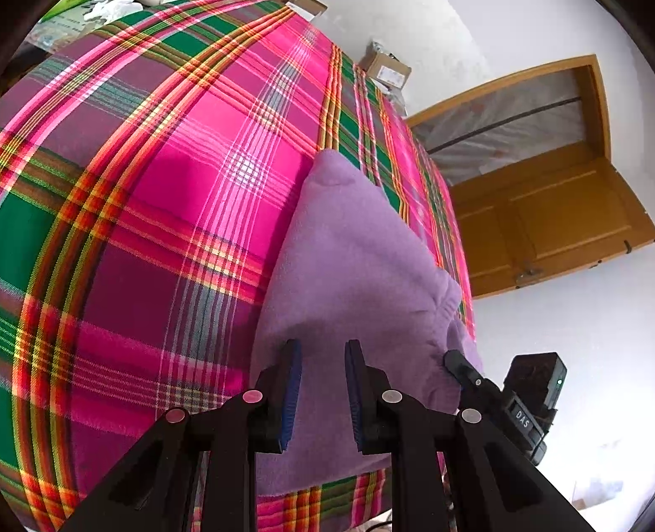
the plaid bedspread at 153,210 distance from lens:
4.1 inches.
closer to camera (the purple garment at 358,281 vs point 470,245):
The purple garment at 358,281.
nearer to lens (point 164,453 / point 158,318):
Point 164,453.
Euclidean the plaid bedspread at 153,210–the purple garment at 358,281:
4.9 inches.
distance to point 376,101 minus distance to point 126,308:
14.4 inches.
